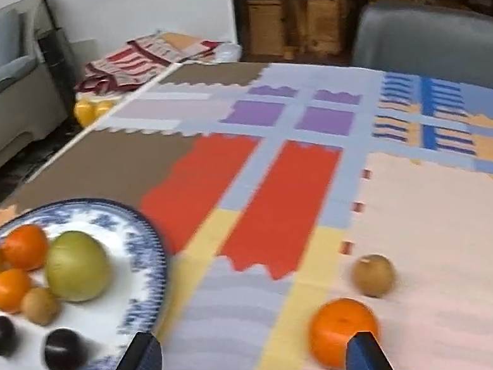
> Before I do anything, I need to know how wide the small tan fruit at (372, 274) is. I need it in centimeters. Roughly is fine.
3 centimeters
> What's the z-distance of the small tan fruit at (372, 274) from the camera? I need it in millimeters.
229 millimeters
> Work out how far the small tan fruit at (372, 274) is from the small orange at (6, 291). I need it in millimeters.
247 millimeters
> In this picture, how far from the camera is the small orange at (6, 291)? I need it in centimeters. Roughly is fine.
23 centimeters
